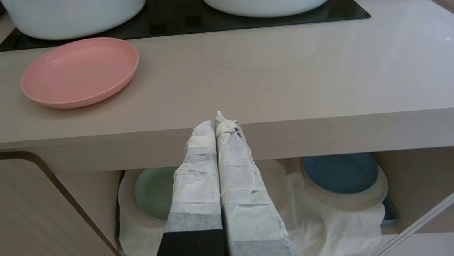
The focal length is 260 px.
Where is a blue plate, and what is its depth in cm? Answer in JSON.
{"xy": [344, 173], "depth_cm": 73.5}
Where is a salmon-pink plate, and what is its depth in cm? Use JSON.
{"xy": [77, 75], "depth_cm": 45.4}
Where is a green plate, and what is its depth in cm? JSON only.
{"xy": [153, 189], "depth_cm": 76.8}
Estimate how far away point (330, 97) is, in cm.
37.0
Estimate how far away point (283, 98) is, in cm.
37.7
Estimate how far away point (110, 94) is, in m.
0.40
